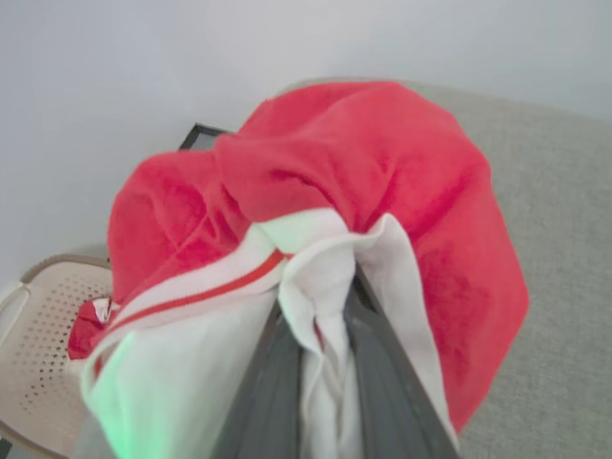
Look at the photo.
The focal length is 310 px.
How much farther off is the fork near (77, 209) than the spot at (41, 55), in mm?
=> Not in frame.
Find the beige perforated basket. Give the pixel, then the depth in mm.
=> (29, 332), 498 mm
